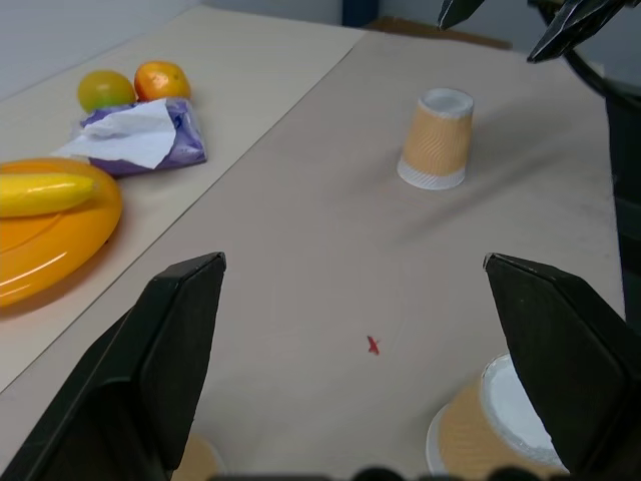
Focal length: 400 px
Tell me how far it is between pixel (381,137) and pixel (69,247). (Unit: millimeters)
Approximately 346 millimeters
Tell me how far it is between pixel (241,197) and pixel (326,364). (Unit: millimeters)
Approximately 201 millimeters
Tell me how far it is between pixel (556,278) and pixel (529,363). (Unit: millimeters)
Approximately 20 millimeters
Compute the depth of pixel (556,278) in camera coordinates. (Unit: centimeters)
Approximately 7.7 centimeters
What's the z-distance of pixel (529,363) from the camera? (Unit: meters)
Approximately 0.084 meters
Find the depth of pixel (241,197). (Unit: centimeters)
Approximately 40.5 centimeters
